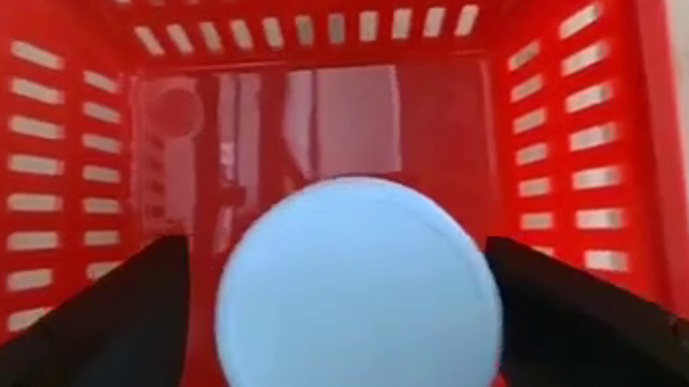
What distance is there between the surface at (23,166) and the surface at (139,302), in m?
0.058
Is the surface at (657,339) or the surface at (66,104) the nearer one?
surface at (657,339)
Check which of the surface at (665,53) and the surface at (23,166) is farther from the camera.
surface at (23,166)
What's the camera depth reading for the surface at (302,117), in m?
0.155
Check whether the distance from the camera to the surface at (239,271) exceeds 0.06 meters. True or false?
True
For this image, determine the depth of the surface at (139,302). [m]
0.080
